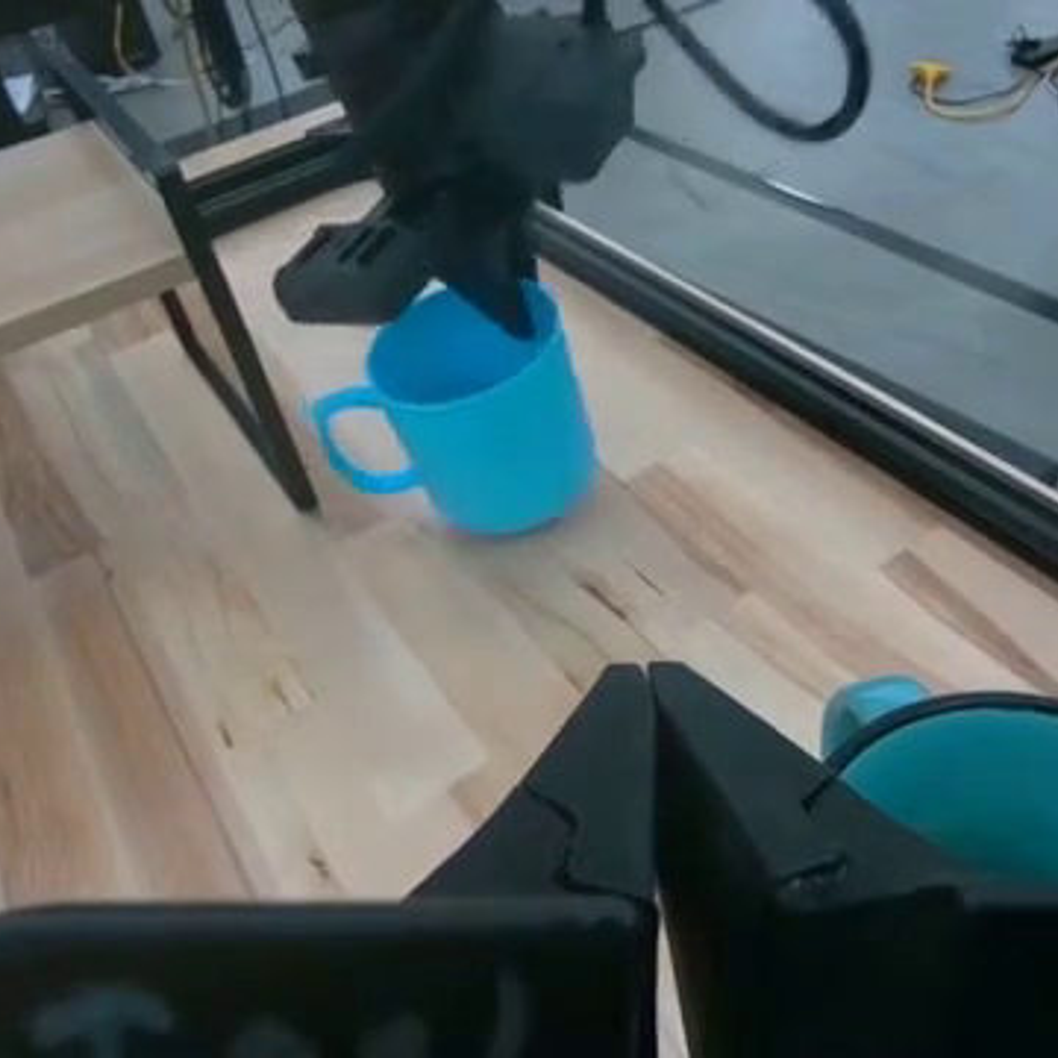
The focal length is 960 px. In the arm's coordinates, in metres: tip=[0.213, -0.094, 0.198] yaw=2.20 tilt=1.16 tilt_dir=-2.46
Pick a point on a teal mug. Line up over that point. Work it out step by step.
Teal mug: at (1053, 794)
Where the gripper would land: below the image
Offset right in the image ≈ 0.106 m
Offset up in the image ≈ 0.062 m
Image right, in the arm's axes = (cos(yaw), sin(yaw)) = (cos(2.20), sin(2.20)) = (-0.589, 0.808)
Image up, in the arm's axes = (-sin(yaw), cos(yaw)) = (-0.808, -0.589)
Move = offset right * image right + offset up * image up = 0.106 * (-0.589, 0.808) + 0.062 * (-0.808, -0.589) = (-0.113, 0.049) m
New position = tip + move = (0.213, -0.094) + (-0.113, 0.049) = (0.100, -0.045) m
Distance to move = sqrt((-0.113)^2 + 0.049^2) = 0.123 m
Lined up already (within 0.02 m)? 0.123 >= 0.02, so no
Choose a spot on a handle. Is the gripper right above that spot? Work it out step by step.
Handle: at (380, 483)
Where the gripper would land: below the image
Offset right in the image ≈ -0.114 m
Offset up in the image ≈ 0.285 m
Image right, in the arm's axes = (cos(yaw), sin(yaw)) = (cos(2.20), sin(2.20)) = (-0.589, 0.808)
Image up, in the arm's axes = (-sin(yaw), cos(yaw)) = (-0.808, -0.589)
Move = offset right * image right + offset up * image up = -0.114 * (-0.589, 0.808) + 0.285 * (-0.808, -0.589) = (-0.163, -0.260) m
New position = tip + move = (0.213, -0.094) + (-0.163, -0.260) = (0.050, -0.354) m
Distance to move = sqrt((-0.163)^2 + (-0.260)^2) = 0.307 m
Lined up (within 0.02 m)? 0.307 >= 0.02, so no
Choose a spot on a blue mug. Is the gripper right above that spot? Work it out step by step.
Blue mug: at (492, 483)
Where the gripper would land: below the image
Offset right in the image ≈ -0.055 m
Offset up in the image ≈ 0.253 m
Image right, in the arm's axes = (cos(yaw), sin(yaw)) = (cos(2.20), sin(2.20)) = (-0.589, 0.808)
Image up, in the arm's axes = (-sin(yaw), cos(yaw)) = (-0.808, -0.589)
Move = offset right * image right + offset up * image up = -0.055 * (-0.589, 0.808) + 0.253 * (-0.808, -0.589) = (-0.172, -0.193) m
New position = tip + move = (0.213, -0.094) + (-0.172, -0.193) = (0.041, -0.287) m
Distance to move = sqrt((-0.172)^2 + (-0.193)^2) = 0.259 m
Lined up (within 0.02 m)? 0.259 >= 0.02, so no
